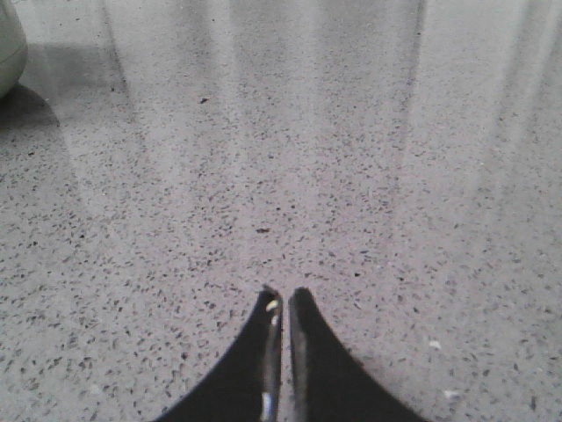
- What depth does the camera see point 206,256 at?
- The depth is 192 millimetres.
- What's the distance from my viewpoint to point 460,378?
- It's 143 millimetres away.
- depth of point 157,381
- About 146 millimetres.
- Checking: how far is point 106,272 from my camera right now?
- Looks like 186 millimetres.
